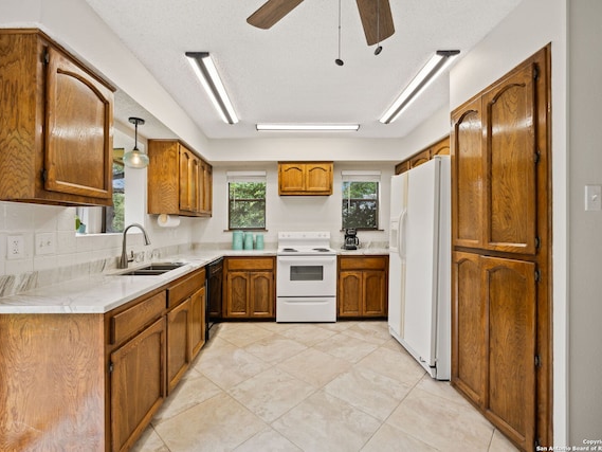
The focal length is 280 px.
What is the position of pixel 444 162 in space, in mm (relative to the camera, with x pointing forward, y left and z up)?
(2252, -1133, 503)

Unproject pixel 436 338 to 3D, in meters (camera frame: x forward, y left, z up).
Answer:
(2.30, -1.09, -0.91)

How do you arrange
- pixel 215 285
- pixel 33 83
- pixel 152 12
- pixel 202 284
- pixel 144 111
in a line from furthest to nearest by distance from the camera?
pixel 215 285, pixel 202 284, pixel 144 111, pixel 152 12, pixel 33 83

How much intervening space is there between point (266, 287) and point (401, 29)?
294cm

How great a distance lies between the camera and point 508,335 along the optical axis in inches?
66.0

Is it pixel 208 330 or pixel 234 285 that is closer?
pixel 208 330

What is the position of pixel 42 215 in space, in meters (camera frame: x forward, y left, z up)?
(1.55, 1.51, 0.06)

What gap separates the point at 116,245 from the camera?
2.31m

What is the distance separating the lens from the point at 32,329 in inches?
47.0

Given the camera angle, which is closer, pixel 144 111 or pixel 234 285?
pixel 144 111

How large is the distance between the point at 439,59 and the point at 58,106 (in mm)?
2409

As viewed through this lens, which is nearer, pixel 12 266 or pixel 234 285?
pixel 12 266

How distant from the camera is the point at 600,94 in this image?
1359 millimetres

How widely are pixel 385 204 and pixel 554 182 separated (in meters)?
2.91

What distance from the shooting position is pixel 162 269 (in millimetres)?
2498

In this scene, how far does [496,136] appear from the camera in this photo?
1.75 metres

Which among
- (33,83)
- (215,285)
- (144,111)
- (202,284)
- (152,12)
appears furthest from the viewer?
(215,285)

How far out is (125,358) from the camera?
139 cm

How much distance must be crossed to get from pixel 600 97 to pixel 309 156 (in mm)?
2852

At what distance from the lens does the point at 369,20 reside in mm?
1280

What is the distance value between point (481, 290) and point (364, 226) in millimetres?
2522

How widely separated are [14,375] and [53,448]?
373 millimetres

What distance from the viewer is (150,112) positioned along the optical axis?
220cm
